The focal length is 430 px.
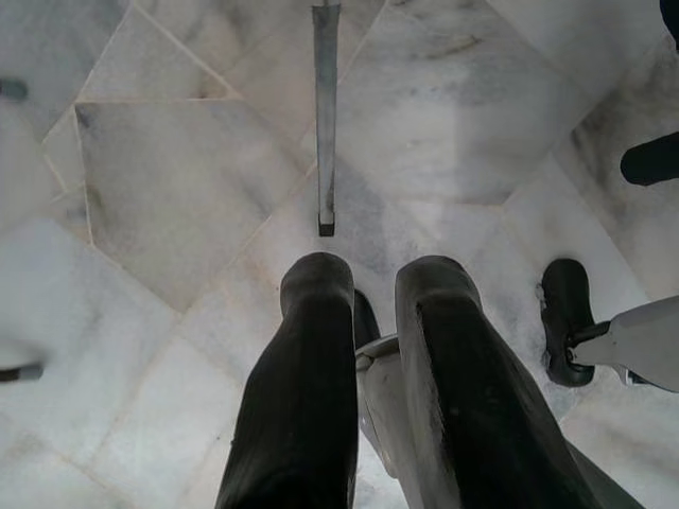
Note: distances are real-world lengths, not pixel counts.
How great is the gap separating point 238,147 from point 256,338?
27.8 cm

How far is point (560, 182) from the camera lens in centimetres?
63.4

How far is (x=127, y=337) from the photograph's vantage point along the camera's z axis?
2.043 feet

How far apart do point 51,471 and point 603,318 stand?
0.855 metres

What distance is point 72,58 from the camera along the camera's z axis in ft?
1.967

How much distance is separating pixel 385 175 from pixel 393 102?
10.6 cm

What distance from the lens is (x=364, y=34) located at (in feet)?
2.010

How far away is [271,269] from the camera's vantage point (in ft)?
2.049

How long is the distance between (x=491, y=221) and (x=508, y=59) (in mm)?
236

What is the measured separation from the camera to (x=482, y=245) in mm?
634

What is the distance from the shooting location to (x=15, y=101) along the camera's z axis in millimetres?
599

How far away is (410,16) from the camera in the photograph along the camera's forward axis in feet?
2.016

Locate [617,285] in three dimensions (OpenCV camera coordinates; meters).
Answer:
(0.414, 0.048, 0.646)

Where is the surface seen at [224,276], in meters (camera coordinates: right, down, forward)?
(-0.174, 0.033, 0.623)

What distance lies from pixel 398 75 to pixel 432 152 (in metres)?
0.120

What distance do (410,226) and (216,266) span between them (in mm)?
287

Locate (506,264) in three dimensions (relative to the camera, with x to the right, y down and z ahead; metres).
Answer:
(0.240, 0.016, 0.637)

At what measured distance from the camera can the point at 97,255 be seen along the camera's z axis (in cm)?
61.5
